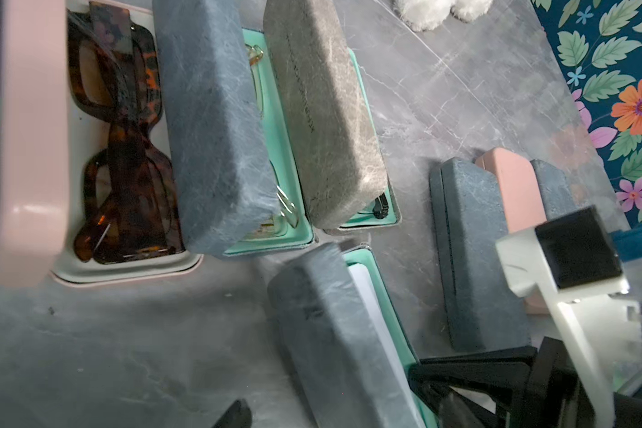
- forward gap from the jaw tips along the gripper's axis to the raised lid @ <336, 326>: 4.5 centimeters
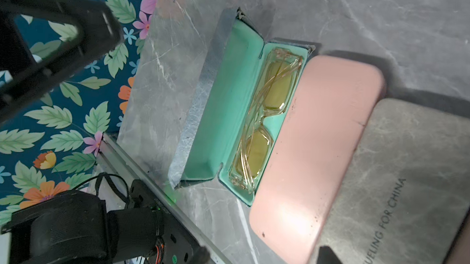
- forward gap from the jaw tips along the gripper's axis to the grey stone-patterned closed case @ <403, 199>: 4.5 centimeters
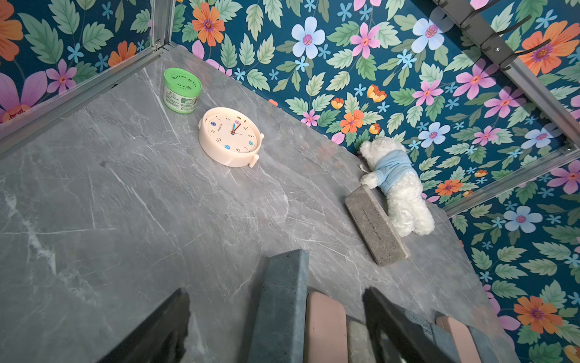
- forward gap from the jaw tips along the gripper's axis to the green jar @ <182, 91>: 35.2 centimeters
